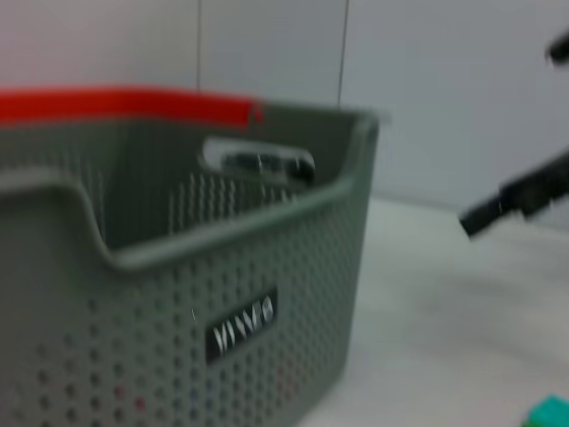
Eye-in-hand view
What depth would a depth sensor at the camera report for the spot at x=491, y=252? 0.753 meters
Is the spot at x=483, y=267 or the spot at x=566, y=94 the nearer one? the spot at x=483, y=267
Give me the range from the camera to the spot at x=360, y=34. 0.972 meters
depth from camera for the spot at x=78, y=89 0.488 meters
